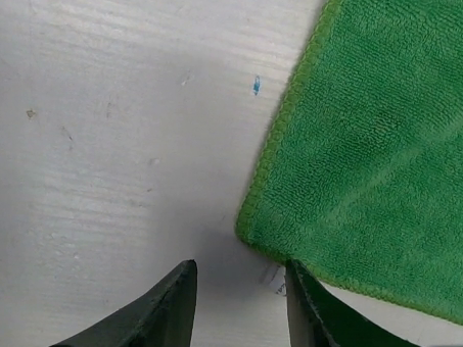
1. Determine if the end effector, advanced 50 millimetres along its pointing direction, would still be short of the green towel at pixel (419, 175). Answer in JSON.
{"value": false}
2. how much left or right till im lined up with the green towel
(Unit: millimetres) Answer in JSON. Use signs: + is right.
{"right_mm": 70}
